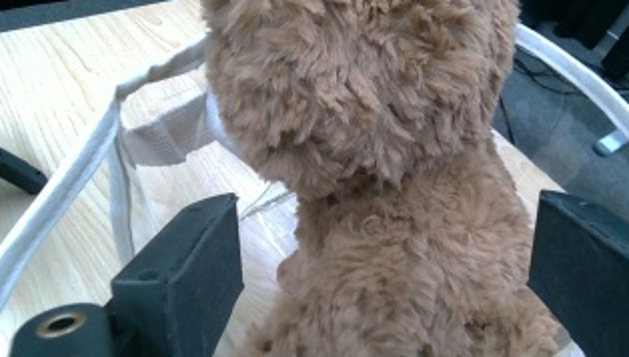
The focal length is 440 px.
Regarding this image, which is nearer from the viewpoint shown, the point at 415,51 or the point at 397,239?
the point at 415,51

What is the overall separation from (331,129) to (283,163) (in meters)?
0.024

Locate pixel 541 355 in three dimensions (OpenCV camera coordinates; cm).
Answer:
(10.0, 7.8, 18.1)

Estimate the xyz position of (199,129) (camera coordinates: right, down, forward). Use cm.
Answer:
(-5.2, -2.2, 20.5)

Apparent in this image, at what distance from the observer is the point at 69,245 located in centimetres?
33.8

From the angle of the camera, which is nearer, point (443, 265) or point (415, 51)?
point (415, 51)

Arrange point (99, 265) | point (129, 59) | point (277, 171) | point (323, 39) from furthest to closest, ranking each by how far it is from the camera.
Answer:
point (129, 59) > point (99, 265) > point (277, 171) > point (323, 39)

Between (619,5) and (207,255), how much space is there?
2202 mm

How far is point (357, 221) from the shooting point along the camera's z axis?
0.505ft

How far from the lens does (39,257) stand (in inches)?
12.98

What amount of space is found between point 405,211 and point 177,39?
16.78 inches

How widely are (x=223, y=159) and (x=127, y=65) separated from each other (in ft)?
0.510

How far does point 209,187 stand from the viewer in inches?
15.23

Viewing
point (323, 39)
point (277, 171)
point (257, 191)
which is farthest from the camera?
point (257, 191)

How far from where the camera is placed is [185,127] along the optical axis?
201 mm

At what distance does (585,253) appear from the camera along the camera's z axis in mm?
75

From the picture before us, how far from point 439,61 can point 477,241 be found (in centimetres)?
7.4

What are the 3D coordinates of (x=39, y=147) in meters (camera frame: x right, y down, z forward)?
(-0.231, -0.026, 0.387)

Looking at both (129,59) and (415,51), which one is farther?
(129,59)

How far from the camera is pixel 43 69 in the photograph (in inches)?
17.42

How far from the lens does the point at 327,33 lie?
0.125 meters

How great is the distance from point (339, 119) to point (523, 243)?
4.15 inches

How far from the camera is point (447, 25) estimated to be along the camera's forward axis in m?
0.130
